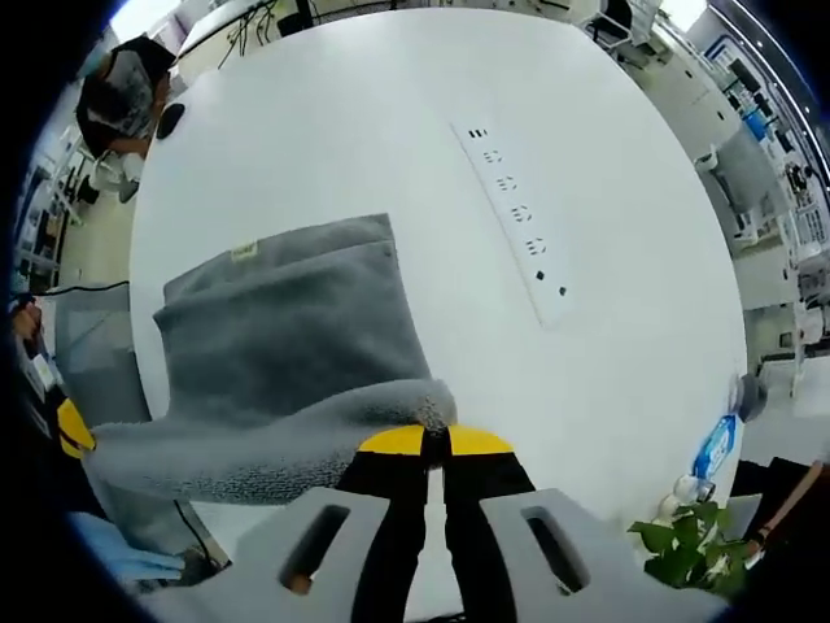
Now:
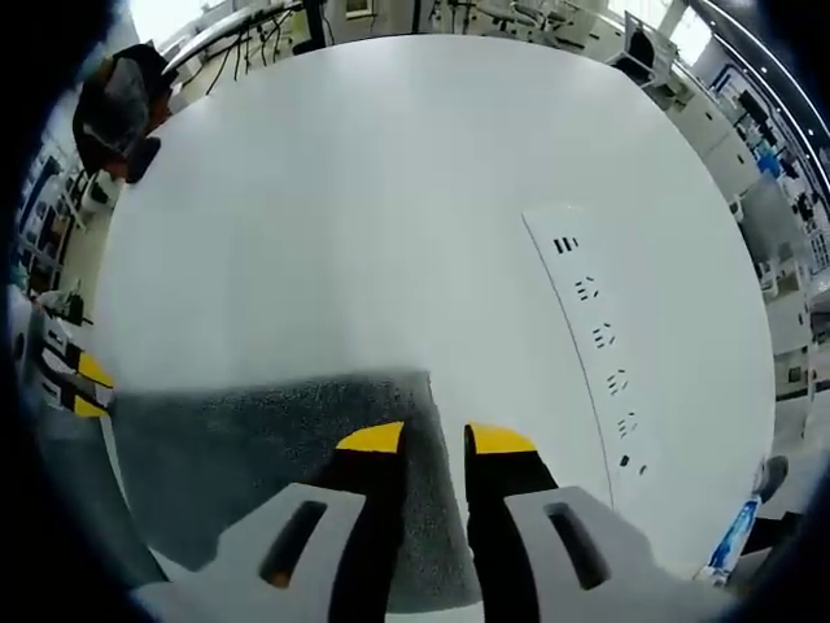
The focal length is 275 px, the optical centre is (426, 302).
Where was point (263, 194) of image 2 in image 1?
[284, 124]
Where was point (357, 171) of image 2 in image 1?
[344, 106]
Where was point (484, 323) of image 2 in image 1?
[420, 174]
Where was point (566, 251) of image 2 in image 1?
[477, 137]
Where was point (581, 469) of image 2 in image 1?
[502, 273]
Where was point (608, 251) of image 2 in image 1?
[516, 140]
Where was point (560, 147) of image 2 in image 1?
[486, 82]
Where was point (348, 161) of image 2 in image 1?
[338, 101]
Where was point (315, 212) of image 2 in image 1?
[319, 129]
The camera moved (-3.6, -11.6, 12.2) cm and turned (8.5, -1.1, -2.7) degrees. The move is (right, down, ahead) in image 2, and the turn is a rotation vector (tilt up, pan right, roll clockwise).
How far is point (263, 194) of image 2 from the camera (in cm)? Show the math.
Same point in image 1: (284, 124)
Lens distortion: too large to triangulate
Estimated depth: about 20.7 cm
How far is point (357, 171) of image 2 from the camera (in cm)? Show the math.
Same point in image 1: (344, 106)
Lens distortion: too large to triangulate
Estimated depth: about 21.7 cm
